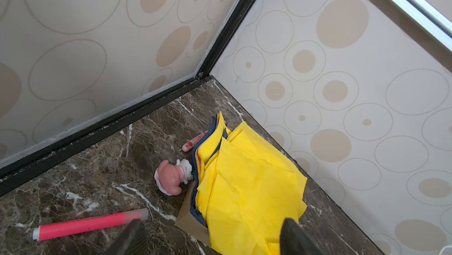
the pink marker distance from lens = 26 cm
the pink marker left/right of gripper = Left
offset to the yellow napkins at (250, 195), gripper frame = 7 cm right, 21 cm down, 21 cm forward
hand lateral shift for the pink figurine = 6 cm left
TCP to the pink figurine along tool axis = 19 cm
